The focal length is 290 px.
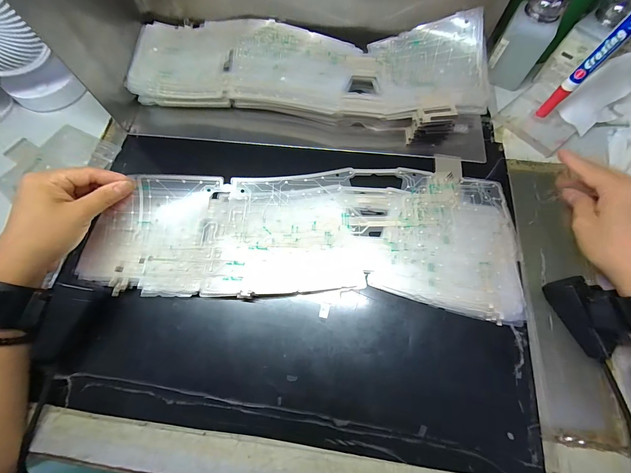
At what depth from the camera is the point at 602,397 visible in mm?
265

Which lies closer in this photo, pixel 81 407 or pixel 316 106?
pixel 81 407

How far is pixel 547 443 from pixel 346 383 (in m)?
0.18

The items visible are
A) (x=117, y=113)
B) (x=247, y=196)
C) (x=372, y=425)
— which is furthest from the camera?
(x=117, y=113)

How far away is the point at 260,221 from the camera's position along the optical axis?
1.041 ft

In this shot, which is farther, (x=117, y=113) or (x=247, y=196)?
(x=117, y=113)

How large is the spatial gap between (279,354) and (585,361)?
28.9 cm

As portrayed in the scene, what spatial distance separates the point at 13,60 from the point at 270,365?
45.6 cm

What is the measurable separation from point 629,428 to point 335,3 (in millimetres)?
536

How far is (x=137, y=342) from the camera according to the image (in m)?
0.29

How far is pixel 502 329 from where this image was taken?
0.939ft

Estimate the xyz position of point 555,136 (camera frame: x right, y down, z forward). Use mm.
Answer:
(306, -128, 366)

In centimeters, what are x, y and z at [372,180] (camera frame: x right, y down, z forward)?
(6.8, -6.7, 34.2)

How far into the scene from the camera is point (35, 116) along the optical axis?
396 millimetres

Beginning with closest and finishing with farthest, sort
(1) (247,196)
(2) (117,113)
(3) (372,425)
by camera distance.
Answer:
(3) (372,425) < (1) (247,196) < (2) (117,113)

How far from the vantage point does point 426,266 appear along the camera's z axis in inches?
11.75

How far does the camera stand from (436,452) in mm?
248

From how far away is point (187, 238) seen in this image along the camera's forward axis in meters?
0.32

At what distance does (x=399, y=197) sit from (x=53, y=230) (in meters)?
0.34

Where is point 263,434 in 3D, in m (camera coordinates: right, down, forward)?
(-0.046, 0.177, 0.257)

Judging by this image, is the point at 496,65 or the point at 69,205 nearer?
the point at 69,205

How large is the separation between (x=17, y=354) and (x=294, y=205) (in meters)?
0.28

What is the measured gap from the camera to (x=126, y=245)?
31.2 cm
